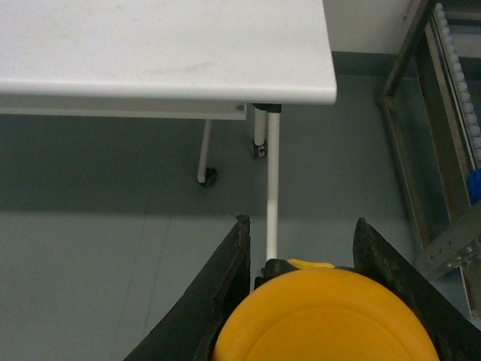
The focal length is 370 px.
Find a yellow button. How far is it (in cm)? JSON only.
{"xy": [311, 314], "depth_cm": 6.3}
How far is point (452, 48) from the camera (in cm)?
109.1
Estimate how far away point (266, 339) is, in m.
0.061
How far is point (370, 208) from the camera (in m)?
1.133
